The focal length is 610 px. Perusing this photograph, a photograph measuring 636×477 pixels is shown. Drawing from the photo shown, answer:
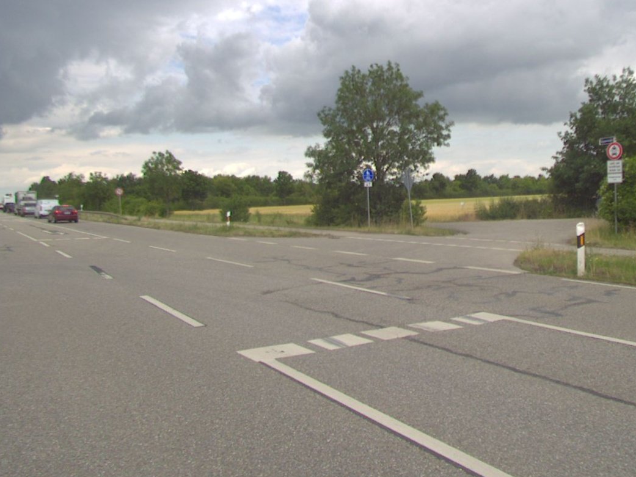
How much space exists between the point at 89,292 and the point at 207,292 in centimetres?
213

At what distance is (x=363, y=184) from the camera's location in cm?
3532

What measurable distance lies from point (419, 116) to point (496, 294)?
2262cm

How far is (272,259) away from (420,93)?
19080mm

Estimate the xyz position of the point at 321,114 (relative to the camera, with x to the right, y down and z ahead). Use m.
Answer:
(0.26, -6.57, 33.20)

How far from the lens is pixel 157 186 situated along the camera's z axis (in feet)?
199

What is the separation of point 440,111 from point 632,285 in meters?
24.9

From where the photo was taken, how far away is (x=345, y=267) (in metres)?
14.0

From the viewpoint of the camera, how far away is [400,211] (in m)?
32.9

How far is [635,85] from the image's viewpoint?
36.7 meters

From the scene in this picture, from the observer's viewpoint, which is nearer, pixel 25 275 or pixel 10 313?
pixel 10 313

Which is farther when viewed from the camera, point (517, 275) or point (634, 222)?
point (634, 222)

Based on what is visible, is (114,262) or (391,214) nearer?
(114,262)

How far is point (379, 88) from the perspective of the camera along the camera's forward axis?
31.4m

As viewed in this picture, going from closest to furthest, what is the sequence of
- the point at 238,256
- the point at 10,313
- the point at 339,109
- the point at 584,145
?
the point at 10,313 < the point at 238,256 < the point at 339,109 < the point at 584,145

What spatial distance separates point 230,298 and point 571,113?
33155 millimetres

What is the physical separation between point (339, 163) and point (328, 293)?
2322 centimetres

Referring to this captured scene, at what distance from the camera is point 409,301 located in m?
8.94

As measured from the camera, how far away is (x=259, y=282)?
38.4ft

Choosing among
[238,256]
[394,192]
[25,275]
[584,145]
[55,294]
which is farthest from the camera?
[584,145]

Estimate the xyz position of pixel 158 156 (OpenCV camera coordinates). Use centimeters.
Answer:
(-1559, -796, 6248)

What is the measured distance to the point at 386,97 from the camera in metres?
31.2

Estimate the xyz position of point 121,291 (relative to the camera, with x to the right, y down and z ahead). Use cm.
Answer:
(-332, 87, 1099)
